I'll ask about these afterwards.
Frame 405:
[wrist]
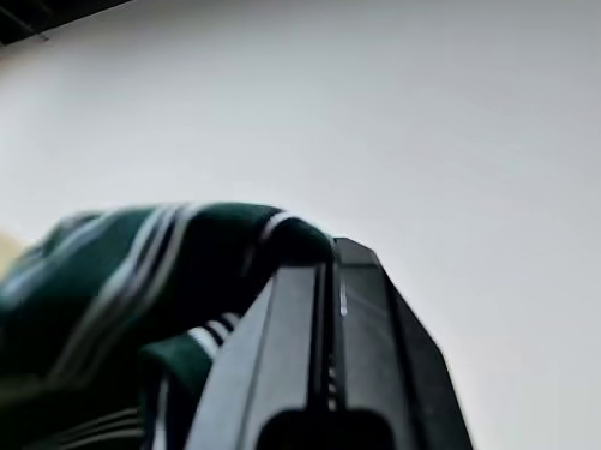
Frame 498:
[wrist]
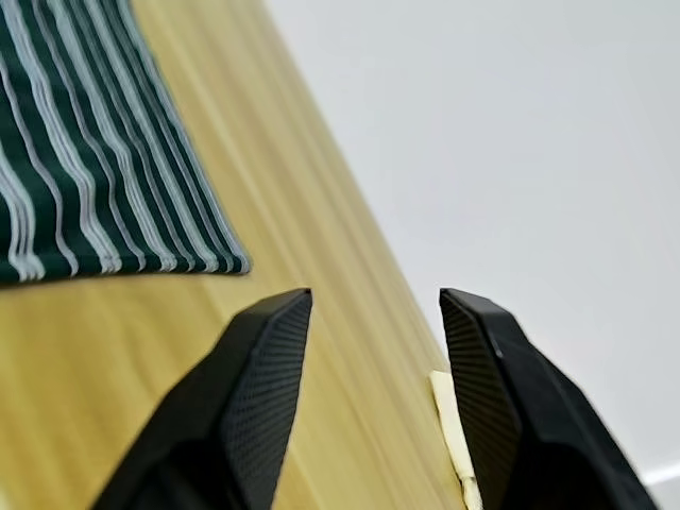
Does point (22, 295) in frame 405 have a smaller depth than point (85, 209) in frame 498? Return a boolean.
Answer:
True
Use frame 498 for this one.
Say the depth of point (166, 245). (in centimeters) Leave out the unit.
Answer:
20.2
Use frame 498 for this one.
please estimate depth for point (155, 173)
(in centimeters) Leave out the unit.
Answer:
22.2
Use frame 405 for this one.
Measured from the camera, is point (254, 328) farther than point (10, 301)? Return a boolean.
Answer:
False
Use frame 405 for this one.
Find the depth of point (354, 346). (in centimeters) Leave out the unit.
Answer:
6.2
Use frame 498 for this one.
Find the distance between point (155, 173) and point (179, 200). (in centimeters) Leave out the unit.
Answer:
2.2
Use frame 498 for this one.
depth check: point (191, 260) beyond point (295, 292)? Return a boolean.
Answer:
True
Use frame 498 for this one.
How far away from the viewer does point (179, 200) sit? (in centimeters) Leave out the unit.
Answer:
23.0
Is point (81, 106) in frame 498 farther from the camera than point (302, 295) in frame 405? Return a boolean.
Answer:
True
